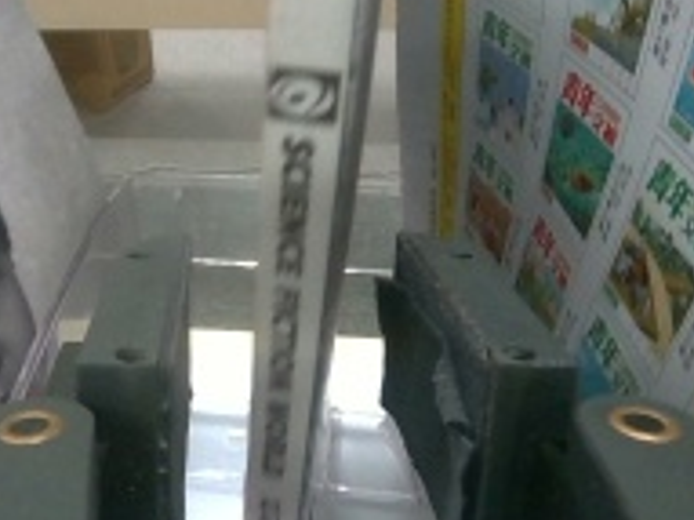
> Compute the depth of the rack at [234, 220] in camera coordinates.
Approximately 293 mm
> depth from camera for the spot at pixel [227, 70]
Approximately 2038 mm
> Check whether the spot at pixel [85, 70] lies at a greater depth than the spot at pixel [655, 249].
Yes
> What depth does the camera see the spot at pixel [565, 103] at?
Approximately 166 mm
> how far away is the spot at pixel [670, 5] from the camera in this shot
Approximately 131 mm
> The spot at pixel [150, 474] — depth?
Approximately 74 mm
